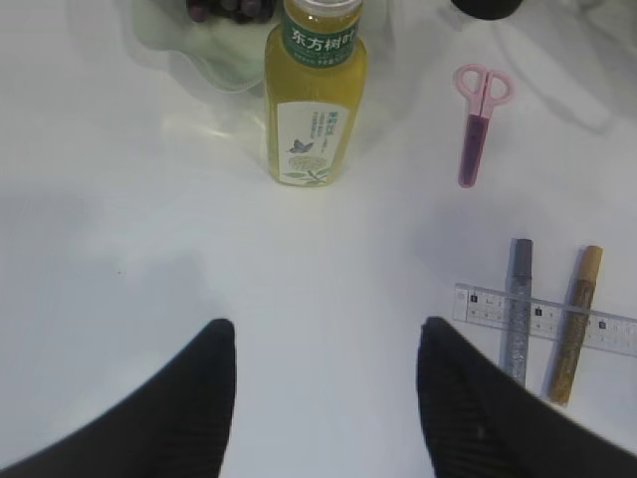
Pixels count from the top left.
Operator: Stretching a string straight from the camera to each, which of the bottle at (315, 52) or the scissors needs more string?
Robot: the scissors
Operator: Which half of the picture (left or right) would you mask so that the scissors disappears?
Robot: right
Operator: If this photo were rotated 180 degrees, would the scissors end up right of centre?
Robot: no
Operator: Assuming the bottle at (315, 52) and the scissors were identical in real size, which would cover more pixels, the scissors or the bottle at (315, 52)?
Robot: the bottle
